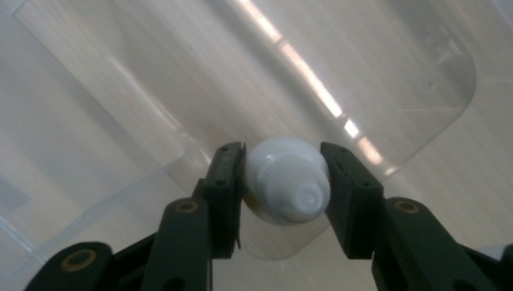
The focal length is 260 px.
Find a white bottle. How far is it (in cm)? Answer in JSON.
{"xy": [286, 182], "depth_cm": 7.7}
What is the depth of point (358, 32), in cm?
15.0
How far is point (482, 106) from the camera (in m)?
0.16
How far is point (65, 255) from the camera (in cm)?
5.6
